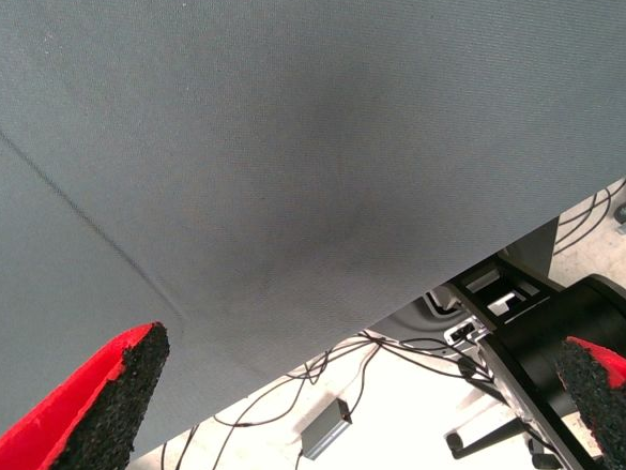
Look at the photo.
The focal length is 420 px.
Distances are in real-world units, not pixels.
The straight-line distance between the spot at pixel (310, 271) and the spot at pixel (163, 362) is 13.0 cm.
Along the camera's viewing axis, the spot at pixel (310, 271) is 22.0 cm out.
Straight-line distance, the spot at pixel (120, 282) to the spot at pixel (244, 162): 8.6 cm.
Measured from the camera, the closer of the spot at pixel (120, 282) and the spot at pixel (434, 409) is the spot at pixel (120, 282).
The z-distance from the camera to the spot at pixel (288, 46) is 17.5 cm.
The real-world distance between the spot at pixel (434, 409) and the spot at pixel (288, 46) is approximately 155.7 cm.
